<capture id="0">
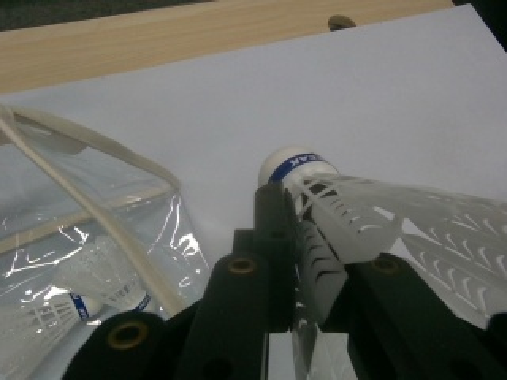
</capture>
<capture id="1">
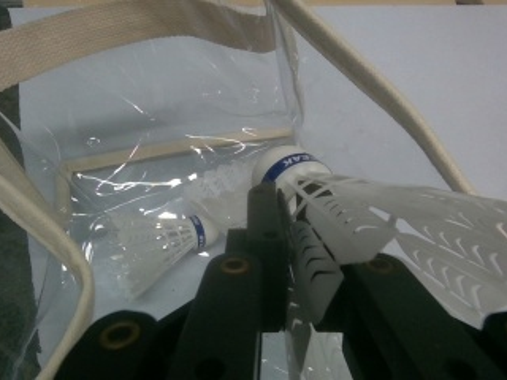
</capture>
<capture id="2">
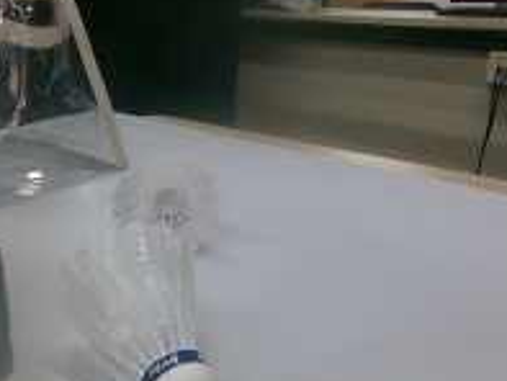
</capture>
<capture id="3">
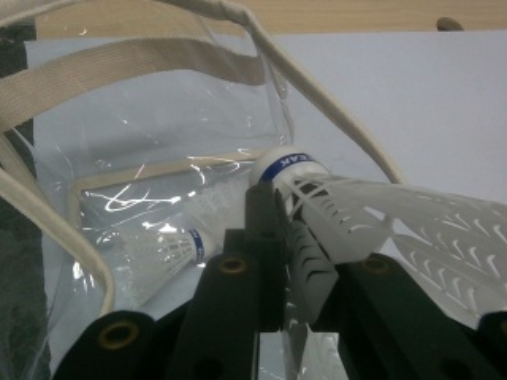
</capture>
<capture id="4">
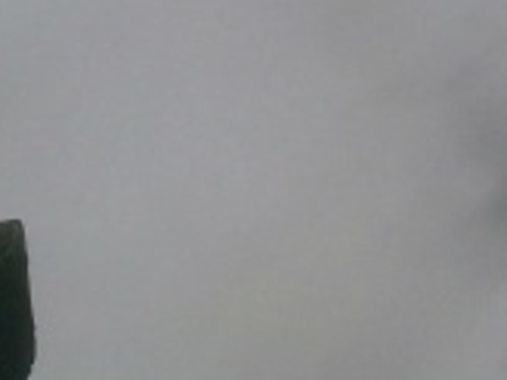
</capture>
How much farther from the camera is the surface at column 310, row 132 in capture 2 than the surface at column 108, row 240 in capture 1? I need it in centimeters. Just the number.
120.7

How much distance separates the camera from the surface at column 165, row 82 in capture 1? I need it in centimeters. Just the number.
31.6

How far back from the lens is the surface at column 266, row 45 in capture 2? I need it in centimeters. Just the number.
148.3

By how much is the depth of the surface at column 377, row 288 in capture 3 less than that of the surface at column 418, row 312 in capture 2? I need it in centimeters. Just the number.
21.5

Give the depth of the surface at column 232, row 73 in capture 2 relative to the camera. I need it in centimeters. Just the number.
121.2

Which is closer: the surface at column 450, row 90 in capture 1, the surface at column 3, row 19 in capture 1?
surface at column 3, row 19 in capture 1

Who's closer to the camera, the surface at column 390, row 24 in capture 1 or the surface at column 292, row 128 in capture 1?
surface at column 292, row 128 in capture 1

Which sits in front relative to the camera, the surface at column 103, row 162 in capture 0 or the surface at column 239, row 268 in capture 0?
surface at column 239, row 268 in capture 0

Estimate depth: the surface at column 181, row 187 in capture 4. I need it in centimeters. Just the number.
37.6

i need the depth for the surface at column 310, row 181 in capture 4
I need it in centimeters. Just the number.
40.9

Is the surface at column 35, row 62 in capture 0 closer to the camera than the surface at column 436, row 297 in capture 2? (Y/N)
N

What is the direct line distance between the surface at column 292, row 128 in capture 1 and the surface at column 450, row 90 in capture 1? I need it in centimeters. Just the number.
20.7

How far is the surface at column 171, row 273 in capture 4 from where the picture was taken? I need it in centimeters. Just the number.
35.3

